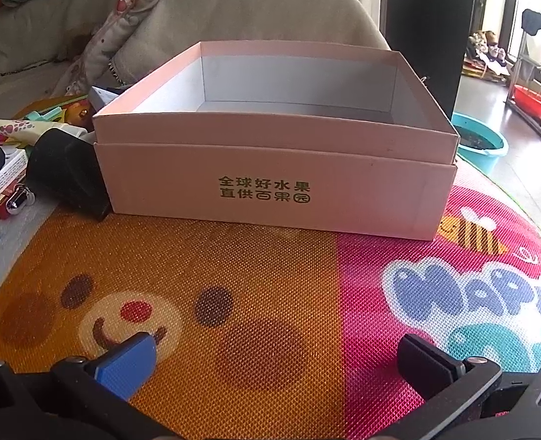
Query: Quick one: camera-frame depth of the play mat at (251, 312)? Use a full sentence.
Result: In camera coordinates, the play mat at (251, 312) has a depth of 16.4 cm.
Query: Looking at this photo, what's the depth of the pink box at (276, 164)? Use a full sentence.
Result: Seen from the camera, the pink box at (276, 164) lies at a depth of 18.4 cm.
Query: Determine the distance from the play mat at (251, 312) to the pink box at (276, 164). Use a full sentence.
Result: Measured in 3D, the distance from the play mat at (251, 312) to the pink box at (276, 164) is 7.3 cm.
